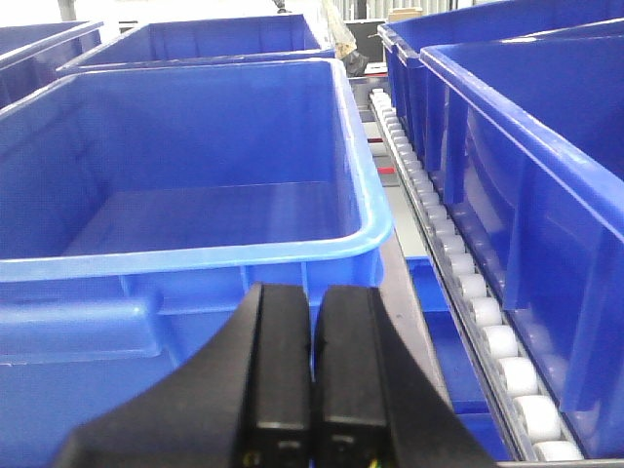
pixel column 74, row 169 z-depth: 54.9cm
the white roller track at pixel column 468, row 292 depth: 45.8cm
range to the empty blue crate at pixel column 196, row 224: 56.1cm
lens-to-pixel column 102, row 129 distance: 59.8cm
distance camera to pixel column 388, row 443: 7.1cm
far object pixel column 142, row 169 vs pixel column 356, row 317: pixel column 142, row 169
